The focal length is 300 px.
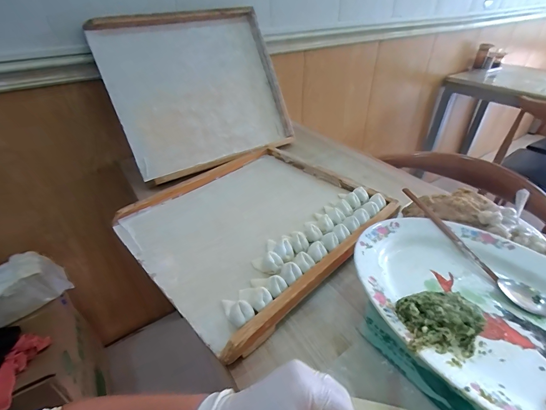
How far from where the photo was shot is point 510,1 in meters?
1.714

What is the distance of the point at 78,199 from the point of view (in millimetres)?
919

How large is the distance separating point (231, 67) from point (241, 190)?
439mm

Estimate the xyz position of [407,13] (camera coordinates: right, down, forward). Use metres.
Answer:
(0.592, -0.841, 1.298)

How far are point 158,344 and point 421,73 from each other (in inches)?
71.17

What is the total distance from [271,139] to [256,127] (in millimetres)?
62

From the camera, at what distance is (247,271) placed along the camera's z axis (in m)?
0.509

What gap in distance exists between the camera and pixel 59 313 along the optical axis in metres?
0.882

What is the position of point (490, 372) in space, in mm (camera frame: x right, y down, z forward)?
(214, 165, 291)

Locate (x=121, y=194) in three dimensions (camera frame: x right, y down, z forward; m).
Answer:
(-0.494, -0.036, 0.961)

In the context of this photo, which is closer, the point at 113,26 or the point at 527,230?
the point at 527,230

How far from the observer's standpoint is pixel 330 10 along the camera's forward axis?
115.5 cm

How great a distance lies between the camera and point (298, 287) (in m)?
0.439

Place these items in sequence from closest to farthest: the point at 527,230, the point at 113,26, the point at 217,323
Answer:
the point at 217,323
the point at 527,230
the point at 113,26

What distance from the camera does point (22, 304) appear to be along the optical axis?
77.3 cm

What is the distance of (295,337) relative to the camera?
1.372 ft

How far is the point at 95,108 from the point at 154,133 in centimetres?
17.4

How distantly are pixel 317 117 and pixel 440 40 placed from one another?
867 millimetres

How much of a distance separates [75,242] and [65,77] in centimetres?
51.6

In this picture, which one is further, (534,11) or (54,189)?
(534,11)

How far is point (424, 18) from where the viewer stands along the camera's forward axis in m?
1.363

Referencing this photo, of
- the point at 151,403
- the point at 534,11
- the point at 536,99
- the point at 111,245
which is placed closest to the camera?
the point at 151,403
